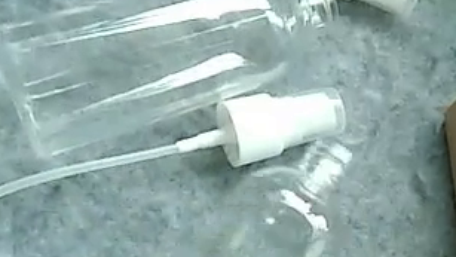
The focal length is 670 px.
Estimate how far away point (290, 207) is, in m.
0.234
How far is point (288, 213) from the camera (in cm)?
23.3
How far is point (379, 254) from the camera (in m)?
0.237
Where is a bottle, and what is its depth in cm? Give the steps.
Position in the image: (95, 72)
Opposite edges: (13, 100), (335, 3)
Size in pixels = √((335 - 13)² + (100 - 3)²) = 336 px
Physical size ≈ 11.5 cm
Distance from the camera = focal length · physical size / size in pixels = 670 · 11.5 / 336 = 22.9 cm
